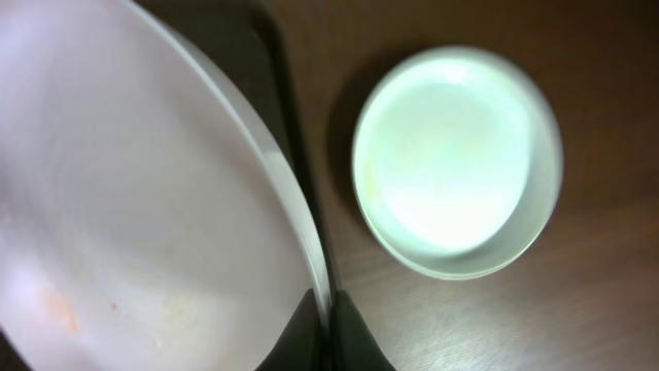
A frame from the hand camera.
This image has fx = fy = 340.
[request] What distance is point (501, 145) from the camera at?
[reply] 288 millimeters
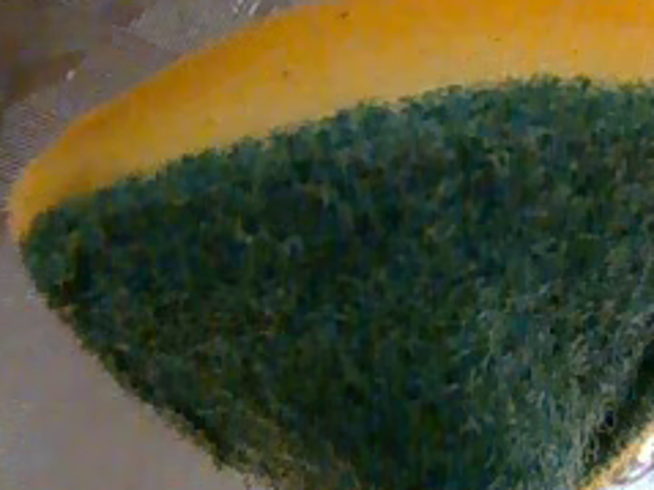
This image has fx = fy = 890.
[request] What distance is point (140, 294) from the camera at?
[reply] 70 millimeters
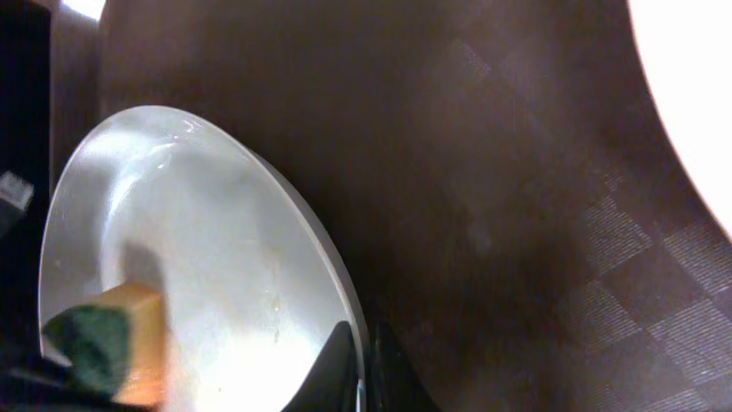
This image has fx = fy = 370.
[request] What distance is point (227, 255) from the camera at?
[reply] 131 millimeters
